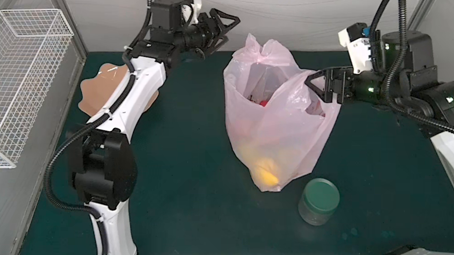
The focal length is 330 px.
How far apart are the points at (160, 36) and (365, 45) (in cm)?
40.4
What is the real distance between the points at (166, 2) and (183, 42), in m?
0.098
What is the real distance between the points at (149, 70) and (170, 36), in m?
0.109
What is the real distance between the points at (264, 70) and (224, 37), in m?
0.214
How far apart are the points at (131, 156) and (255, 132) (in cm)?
35.2
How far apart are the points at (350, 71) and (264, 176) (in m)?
0.404
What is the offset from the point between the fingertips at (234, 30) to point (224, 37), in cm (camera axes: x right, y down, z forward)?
-2.5, 1.5, 2.5
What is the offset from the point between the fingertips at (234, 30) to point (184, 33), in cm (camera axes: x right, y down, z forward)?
-11.3, 2.4, -10.0
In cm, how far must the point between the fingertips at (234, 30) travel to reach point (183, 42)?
16.1
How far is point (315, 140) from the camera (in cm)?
74.8
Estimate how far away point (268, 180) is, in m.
0.873
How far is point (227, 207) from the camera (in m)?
0.875
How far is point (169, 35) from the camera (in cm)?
69.3
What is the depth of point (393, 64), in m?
0.522
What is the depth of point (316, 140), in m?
0.748
